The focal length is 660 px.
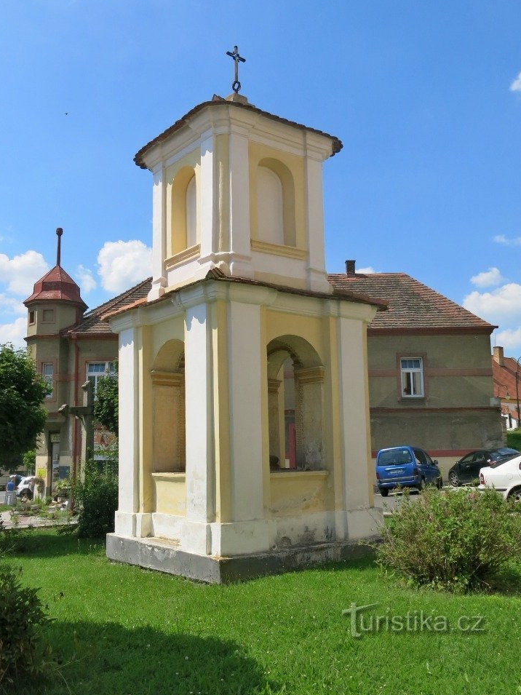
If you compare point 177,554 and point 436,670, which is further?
point 177,554

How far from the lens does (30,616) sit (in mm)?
4972

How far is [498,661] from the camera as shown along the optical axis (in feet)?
17.0

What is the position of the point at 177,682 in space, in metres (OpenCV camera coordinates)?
(-0.64, 2.59, 5.07)

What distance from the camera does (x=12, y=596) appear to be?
16.4 ft

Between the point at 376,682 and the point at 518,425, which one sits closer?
the point at 376,682

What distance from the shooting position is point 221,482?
8694 millimetres

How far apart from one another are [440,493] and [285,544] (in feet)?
7.92

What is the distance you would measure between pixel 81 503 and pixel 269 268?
6.85 metres

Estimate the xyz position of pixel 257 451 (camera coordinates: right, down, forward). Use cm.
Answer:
(-4, 143, 904)

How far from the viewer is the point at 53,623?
20.7 ft

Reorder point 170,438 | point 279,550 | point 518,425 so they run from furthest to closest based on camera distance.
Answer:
point 518,425 > point 170,438 > point 279,550

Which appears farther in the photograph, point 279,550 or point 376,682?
point 279,550

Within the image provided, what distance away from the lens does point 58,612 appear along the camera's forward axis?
722 centimetres

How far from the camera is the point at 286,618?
6.48 metres

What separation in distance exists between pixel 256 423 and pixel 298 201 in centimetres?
385

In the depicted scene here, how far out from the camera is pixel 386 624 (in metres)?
6.13

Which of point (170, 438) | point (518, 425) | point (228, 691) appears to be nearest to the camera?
point (228, 691)

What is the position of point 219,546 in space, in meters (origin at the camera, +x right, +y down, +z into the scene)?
(-0.53, 2.57, 8.50)

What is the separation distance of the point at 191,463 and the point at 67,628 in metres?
3.03

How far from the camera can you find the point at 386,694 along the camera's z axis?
15.5 feet

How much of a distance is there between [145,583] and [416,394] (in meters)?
21.2

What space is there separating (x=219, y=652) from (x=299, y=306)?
5562mm
